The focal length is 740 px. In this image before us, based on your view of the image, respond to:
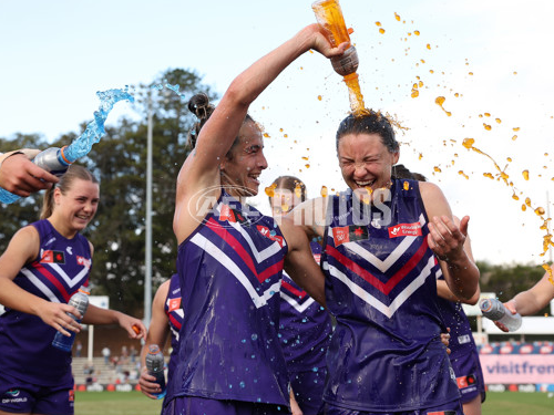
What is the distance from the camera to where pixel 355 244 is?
377 centimetres

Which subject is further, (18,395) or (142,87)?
(18,395)

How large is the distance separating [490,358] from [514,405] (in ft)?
24.2

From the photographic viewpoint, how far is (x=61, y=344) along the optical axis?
18.9ft

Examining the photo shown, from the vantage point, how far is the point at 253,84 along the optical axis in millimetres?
3268

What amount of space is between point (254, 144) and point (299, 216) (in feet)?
1.53

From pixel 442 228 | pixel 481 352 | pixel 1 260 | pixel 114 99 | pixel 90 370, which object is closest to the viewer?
pixel 442 228

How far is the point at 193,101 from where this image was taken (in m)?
3.99

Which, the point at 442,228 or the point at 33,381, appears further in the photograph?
the point at 33,381

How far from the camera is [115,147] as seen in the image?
4611cm

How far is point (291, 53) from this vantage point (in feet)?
10.9

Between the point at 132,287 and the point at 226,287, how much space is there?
139 feet

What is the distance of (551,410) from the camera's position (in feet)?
58.5

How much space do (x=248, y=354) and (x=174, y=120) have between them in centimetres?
4292

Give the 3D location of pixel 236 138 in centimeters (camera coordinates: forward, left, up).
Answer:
(376, 20, 35)

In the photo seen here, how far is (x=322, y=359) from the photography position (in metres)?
6.28

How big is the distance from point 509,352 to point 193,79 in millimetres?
26304

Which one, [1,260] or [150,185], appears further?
[150,185]

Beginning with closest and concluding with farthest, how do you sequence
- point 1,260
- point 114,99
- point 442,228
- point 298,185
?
point 442,228 → point 114,99 → point 1,260 → point 298,185

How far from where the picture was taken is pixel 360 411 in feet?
11.6

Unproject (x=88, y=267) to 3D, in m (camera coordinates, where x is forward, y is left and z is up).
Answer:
(6.31, 1.59, -0.50)

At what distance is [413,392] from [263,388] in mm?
767

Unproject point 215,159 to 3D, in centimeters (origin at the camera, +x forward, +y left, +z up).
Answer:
(341, 28, 22)
